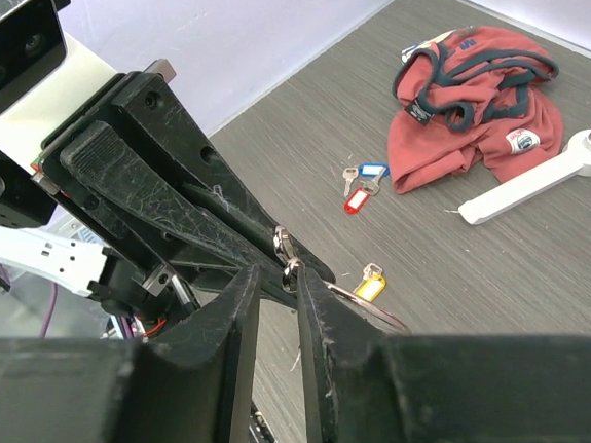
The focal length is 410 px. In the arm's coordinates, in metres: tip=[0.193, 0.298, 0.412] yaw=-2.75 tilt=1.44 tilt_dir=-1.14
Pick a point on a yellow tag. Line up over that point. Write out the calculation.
Yellow tag: at (369, 289)
Spot straight below the gripper: (380, 414)
Gap right in the image: about 0.006 m (measured in the arm's xy plane; from this camera angle, the point appears left of the landing spot)
Gap up in the image: about 0.152 m
Image right, in the arm's axes = (cos(yaw), sin(yaw)) = (cos(-2.75), sin(-2.75)) = (-0.924, -0.382)
Image up, in the arm's axes = (-sin(yaw), cos(yaw)) = (0.382, -0.924)
Move = gap right * image right + gap up * image up = 0.006 * (-0.924, -0.382) + 0.152 * (0.382, -0.924) = (0.053, -0.143) m
New position = tip + move = (0.193, 0.298) + (0.053, -0.143) = (0.246, 0.155) m
Length of the move = sqrt(0.053^2 + (-0.143)^2) = 0.153 m
Already lined up (within 0.02 m)? 0.153 >= 0.02, so no
